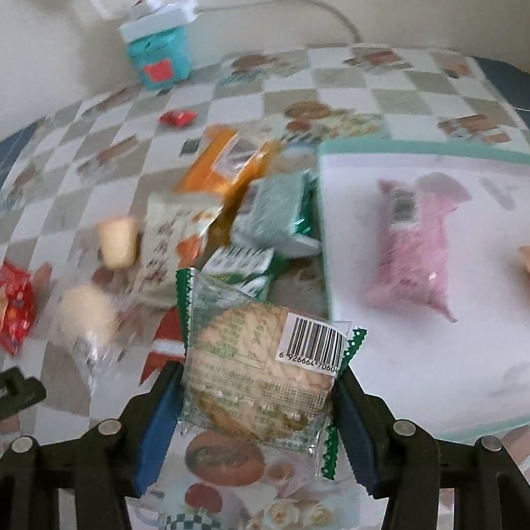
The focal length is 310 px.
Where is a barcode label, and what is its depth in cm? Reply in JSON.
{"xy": [311, 344], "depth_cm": 10.4}
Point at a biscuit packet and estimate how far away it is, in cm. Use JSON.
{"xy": [262, 365], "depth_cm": 10.3}
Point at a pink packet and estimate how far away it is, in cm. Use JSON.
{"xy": [412, 271], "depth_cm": 17.1}
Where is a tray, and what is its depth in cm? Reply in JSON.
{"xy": [502, 367], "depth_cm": 16.3}
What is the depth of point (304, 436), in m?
0.100
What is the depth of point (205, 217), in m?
0.219
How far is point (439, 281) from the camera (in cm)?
16.7
